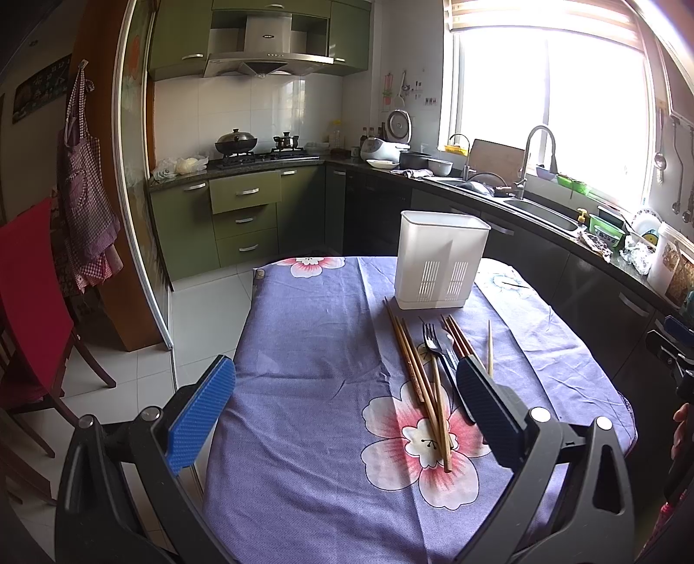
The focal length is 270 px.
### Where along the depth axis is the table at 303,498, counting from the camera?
7.6 inches.

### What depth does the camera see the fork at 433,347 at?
14.6 inches.

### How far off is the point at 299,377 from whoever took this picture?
12.9 inches.

